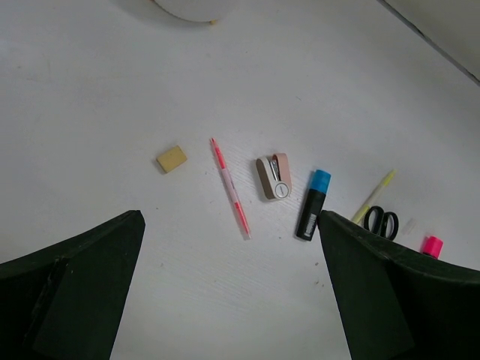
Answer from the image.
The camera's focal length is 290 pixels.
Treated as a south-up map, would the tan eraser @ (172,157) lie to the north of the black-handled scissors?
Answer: No.
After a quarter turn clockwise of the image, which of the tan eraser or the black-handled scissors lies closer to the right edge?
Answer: The tan eraser.
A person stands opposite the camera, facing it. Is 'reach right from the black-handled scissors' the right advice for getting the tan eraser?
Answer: Yes.
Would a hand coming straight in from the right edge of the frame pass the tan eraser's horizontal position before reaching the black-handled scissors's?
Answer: No.
